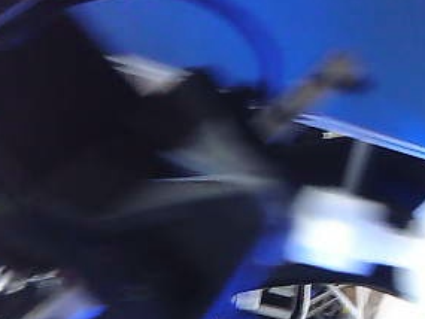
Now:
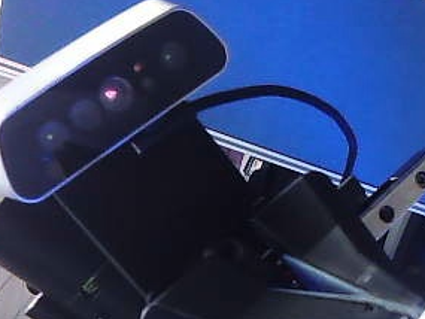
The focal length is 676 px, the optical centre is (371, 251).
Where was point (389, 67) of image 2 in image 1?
out of view
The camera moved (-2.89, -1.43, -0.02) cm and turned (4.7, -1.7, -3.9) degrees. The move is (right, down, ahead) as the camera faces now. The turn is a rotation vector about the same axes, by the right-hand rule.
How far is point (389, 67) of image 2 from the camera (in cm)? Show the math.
Same point in image 1: out of view, so can't triangulate
Depth by eye ≈ 53.2 cm
